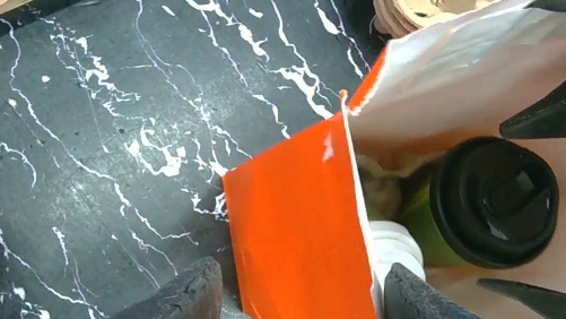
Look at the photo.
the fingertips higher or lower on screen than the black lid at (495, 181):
lower
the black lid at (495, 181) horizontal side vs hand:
right
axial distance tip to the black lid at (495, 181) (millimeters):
121
